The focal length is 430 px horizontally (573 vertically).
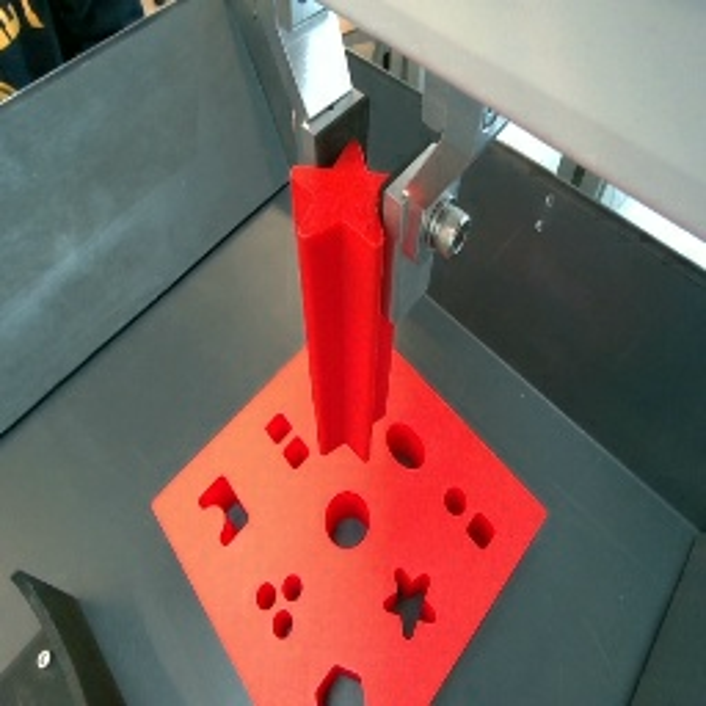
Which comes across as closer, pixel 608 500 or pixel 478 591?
pixel 478 591

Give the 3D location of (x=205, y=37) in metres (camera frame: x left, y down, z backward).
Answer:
(0.171, -0.290, -0.522)

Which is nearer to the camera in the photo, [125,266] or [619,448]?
[619,448]

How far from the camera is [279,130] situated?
573 mm

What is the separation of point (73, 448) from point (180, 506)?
0.545 feet

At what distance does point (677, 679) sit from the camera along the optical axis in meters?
0.31

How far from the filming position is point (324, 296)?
133mm

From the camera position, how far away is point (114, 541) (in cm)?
39.5

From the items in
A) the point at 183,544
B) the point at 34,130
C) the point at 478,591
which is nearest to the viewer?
the point at 478,591

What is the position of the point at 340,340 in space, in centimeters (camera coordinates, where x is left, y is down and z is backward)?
(0.2, -0.3, -15.0)

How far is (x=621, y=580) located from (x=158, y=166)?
0.57m

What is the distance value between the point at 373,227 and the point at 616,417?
36.4cm

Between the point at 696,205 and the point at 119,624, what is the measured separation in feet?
1.42

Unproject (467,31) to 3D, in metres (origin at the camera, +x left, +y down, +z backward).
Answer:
(-0.021, -0.041, -0.072)

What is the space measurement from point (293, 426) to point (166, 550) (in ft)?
0.48

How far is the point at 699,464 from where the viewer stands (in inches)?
13.63

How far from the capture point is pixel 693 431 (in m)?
0.34

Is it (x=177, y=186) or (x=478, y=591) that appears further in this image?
(x=177, y=186)

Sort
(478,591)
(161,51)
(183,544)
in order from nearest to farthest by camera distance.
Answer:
(478,591)
(183,544)
(161,51)

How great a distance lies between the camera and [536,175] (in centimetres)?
33.6

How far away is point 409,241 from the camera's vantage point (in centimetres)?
11.4

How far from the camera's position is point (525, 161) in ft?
1.11

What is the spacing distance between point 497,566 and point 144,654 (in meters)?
0.29
